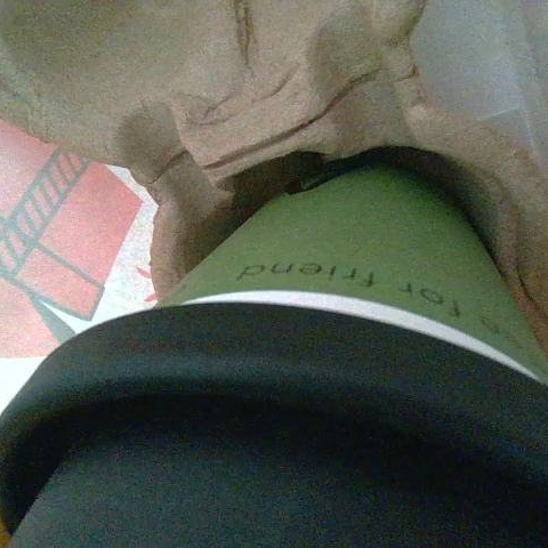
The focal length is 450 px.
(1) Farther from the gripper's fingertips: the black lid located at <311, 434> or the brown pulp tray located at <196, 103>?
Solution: The brown pulp tray.
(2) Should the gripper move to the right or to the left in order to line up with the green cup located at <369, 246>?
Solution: Right.
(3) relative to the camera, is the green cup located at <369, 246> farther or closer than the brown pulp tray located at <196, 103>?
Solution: Closer.
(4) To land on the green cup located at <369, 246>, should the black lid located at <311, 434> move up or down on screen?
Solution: Up.
